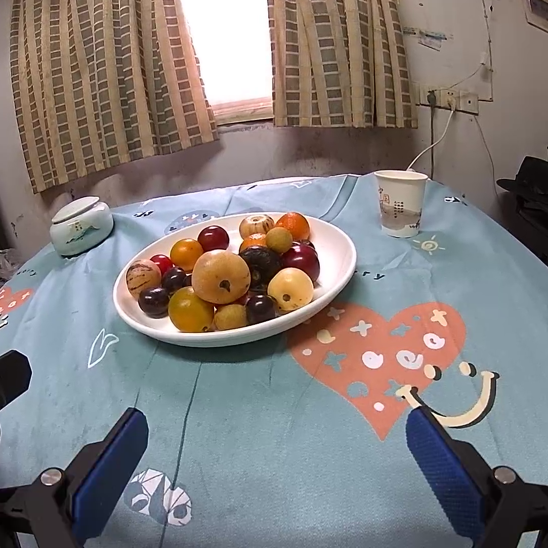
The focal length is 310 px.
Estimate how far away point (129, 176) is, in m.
1.049
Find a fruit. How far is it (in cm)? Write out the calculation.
Location: (227, 275)
Edges: (194, 266), (248, 289)
Span in the image = √((248 − 194)² + (289 − 266)²) = 59 px
True span ≈ 4.6 cm
Distance = focal length × true span / span in the image = 310 × 4.6 / 59 = 24.2 cm
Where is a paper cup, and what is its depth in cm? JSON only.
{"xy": [399, 204], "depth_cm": 35.5}
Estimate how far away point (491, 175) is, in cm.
94.0
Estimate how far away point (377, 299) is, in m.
0.284
